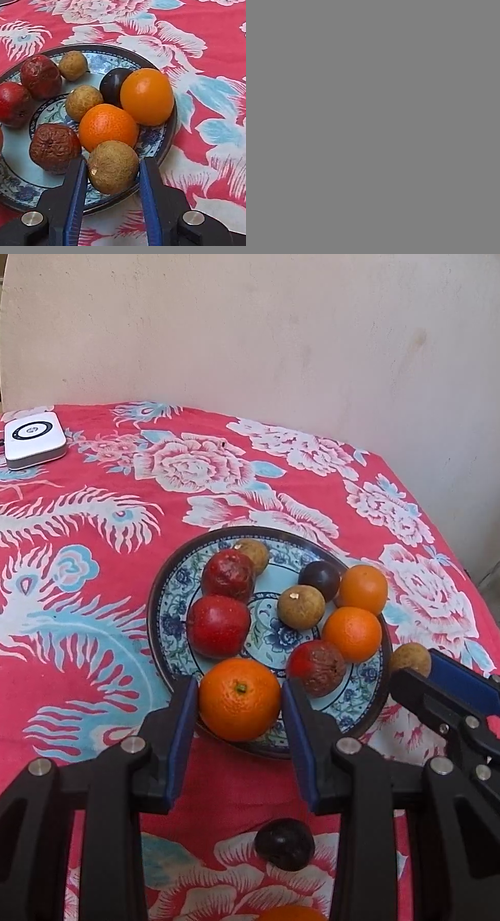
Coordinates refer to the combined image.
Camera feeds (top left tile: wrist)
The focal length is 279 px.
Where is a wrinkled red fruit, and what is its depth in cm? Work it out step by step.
Pixel: (54, 148)
Opposite edges: (38, 166), (71, 128)
Apparent size = √((71 - 38)² + (166 - 128)²) = 50 px
Real size ≈ 2.9 cm
Depth = focal length × real size / apparent size = 279 × 2.9 / 50 = 16.2 cm
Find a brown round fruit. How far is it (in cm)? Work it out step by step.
Pixel: (112, 167)
Opposite edges: (113, 140), (113, 195)
Apparent size = 195 - 140 = 55 px
Real size ≈ 2.4 cm
Depth = focal length × real size / apparent size = 279 × 2.4 / 55 = 12.2 cm
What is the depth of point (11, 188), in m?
0.157
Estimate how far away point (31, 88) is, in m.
0.194
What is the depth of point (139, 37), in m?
0.263
